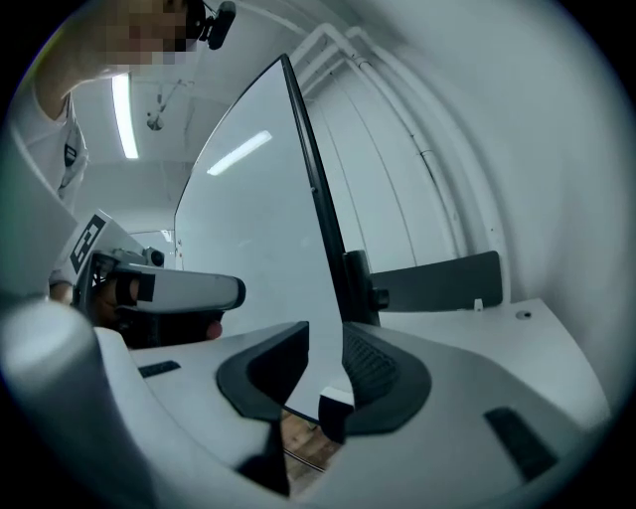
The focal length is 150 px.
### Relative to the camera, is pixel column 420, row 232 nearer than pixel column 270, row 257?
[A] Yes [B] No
B

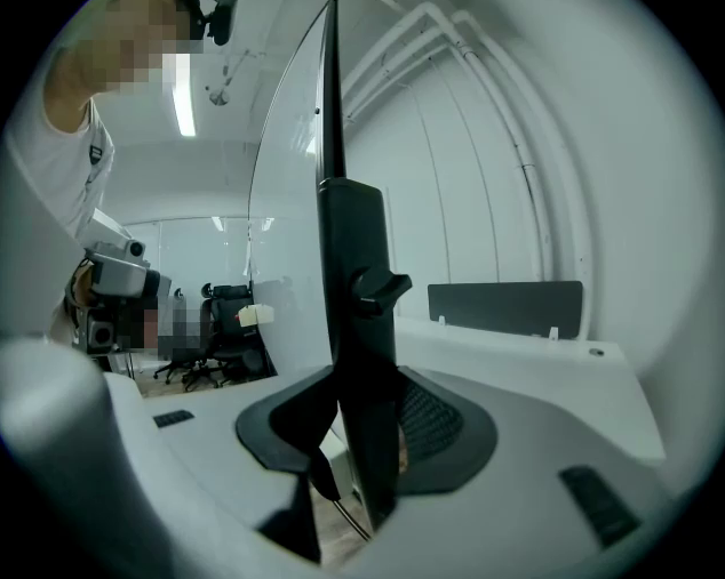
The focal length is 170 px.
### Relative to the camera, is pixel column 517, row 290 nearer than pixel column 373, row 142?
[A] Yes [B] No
A

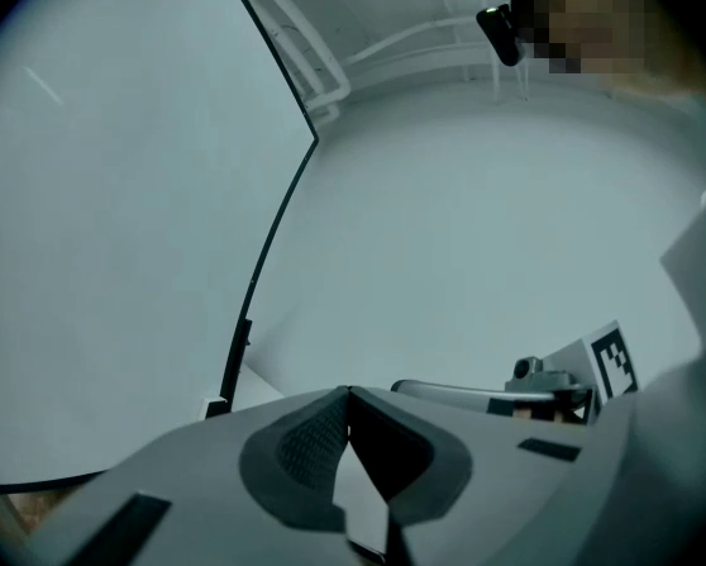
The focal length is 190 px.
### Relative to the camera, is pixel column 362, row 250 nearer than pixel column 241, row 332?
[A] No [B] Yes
A

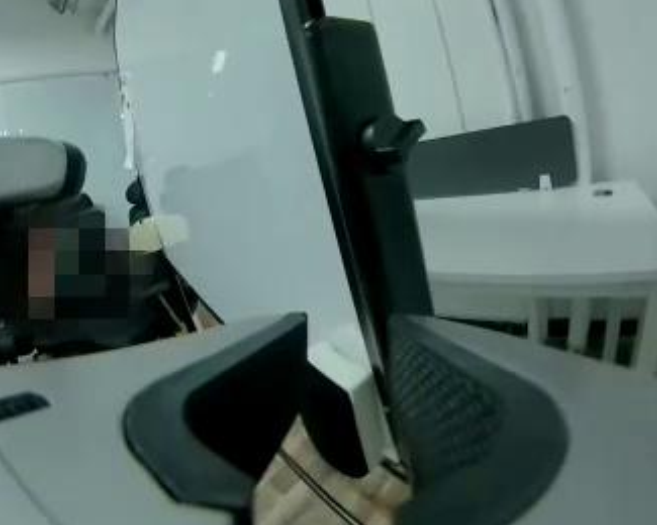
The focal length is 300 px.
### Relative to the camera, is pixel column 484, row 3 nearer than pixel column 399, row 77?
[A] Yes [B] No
A

